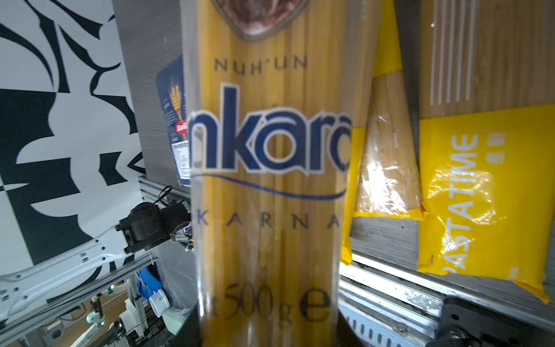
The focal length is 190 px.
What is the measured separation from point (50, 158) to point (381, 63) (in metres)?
0.77

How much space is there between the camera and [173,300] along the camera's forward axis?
75.2cm

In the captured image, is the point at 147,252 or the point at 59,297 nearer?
the point at 59,297

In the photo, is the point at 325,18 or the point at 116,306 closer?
the point at 325,18

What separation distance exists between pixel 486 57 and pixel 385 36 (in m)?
0.07

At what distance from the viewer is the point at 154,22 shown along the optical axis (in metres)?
0.44

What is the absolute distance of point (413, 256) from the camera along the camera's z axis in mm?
225

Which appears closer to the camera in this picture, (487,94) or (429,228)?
(487,94)

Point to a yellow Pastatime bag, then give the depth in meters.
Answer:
[469,195], 0.163 meters

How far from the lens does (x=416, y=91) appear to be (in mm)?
188

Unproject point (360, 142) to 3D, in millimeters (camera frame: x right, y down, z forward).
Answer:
(91, -30, 192)

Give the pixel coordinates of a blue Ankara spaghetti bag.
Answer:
(270, 150)

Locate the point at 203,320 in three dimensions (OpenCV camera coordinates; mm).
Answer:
(-20, 42, 61)

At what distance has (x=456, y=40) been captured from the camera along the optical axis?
0.15 metres

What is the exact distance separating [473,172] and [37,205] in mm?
853

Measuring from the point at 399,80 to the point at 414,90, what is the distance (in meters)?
0.03

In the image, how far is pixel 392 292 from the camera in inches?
9.79

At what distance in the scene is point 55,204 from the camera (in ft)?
1.76

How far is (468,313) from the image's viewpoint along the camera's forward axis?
0.20 meters
